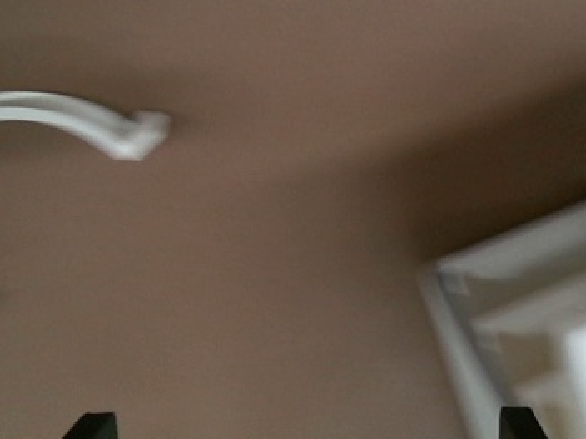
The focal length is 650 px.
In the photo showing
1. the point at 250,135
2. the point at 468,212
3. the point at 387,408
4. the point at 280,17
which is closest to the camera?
the point at 280,17

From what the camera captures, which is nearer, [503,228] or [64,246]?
[64,246]

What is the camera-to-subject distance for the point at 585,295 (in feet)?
1.365

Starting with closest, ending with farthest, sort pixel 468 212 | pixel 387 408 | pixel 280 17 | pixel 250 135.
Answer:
pixel 280 17, pixel 250 135, pixel 468 212, pixel 387 408

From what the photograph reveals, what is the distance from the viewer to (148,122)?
1.282 ft

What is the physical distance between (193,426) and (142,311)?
5.00 inches

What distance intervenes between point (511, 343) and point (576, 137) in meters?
0.160

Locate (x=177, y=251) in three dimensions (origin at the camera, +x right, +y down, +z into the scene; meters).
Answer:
(-0.078, 0.021, 0.450)

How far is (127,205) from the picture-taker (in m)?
0.424

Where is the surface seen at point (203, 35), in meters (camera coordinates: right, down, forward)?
(-0.051, -0.107, 0.373)

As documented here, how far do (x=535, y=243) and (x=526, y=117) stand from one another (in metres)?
0.100

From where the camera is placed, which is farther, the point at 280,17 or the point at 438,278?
the point at 438,278

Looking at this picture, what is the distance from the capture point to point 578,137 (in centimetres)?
45.4

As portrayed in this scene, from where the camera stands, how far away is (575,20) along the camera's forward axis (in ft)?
1.329

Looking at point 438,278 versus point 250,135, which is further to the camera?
point 438,278

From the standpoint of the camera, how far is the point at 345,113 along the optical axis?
1.360 ft

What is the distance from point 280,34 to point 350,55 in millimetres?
46

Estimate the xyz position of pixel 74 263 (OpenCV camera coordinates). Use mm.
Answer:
(-143, 28, 442)

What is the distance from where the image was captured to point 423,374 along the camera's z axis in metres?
0.559

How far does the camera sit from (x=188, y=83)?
38.8 cm

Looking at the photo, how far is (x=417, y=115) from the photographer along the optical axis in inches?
16.67

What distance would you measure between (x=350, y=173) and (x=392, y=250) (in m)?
0.077

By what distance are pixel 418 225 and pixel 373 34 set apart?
152mm
